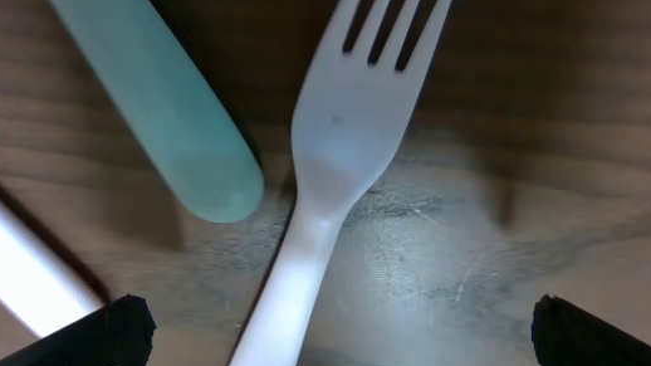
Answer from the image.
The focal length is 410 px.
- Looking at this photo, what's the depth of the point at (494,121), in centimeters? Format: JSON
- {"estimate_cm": 9.8}
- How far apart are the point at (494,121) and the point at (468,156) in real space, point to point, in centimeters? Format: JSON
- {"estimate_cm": 1.1}
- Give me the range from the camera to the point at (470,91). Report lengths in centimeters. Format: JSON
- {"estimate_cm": 9.5}
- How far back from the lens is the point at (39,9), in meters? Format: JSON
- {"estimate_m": 0.090}
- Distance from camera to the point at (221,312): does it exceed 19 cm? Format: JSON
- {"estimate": false}
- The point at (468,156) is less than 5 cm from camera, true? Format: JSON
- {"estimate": false}
